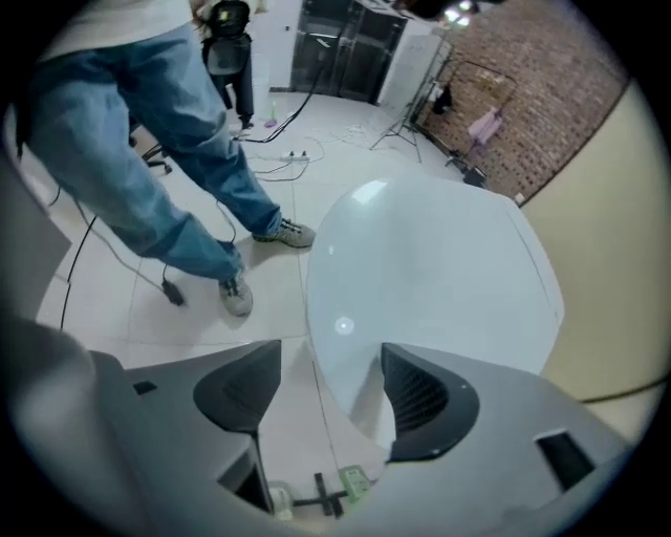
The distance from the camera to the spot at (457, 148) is 162.8 cm.
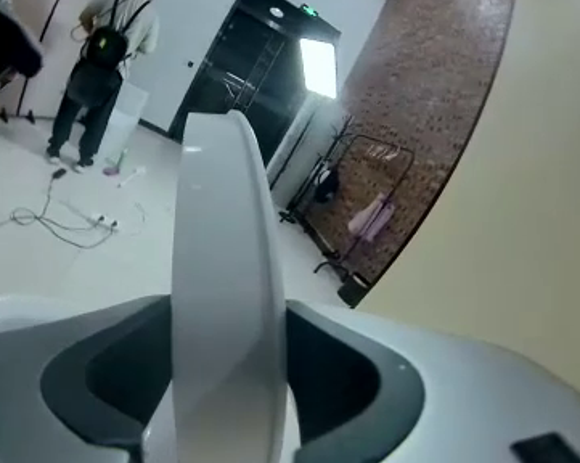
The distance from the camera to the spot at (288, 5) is 296.8 cm.
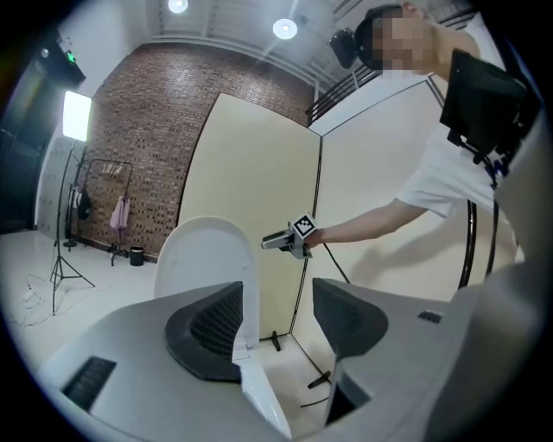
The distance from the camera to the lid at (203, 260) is 40.3 cm.
